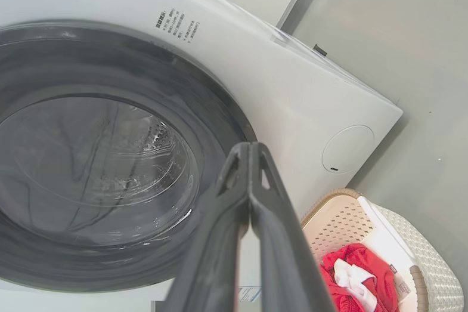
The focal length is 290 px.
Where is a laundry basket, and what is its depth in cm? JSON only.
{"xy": [346, 221], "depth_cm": 49.3}
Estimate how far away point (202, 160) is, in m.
0.457
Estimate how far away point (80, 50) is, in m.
0.328
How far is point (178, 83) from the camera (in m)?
0.381
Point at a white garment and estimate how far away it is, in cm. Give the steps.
Location: (350, 275)
Edge pixels: (336, 260), (377, 302)
Apparent size = √((377 − 336)² + (302 − 260)²) = 59 px
Physical size ≈ 9.3 cm
Depth = focal length × physical size / apparent size = 290 × 9.3 / 59 = 45.7 cm
